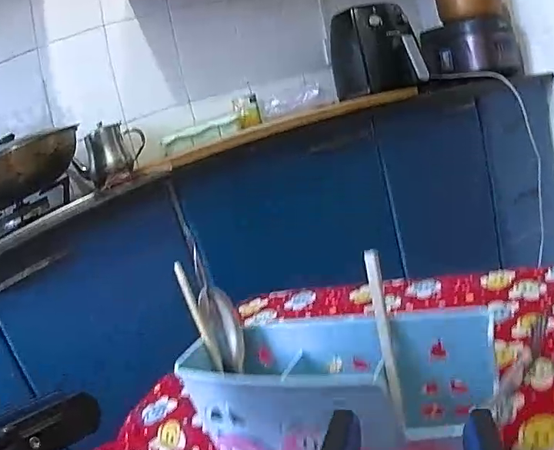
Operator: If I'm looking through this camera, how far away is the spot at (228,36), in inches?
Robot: Approximately 54.3in
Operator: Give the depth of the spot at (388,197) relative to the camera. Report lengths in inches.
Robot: Approximately 42.0in
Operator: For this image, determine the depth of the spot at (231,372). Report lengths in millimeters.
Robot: Approximately 311mm
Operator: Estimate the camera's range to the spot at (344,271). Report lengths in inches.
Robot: Approximately 40.3in
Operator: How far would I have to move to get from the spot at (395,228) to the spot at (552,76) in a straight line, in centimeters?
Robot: Approximately 83.7cm
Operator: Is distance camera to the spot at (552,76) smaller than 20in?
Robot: No
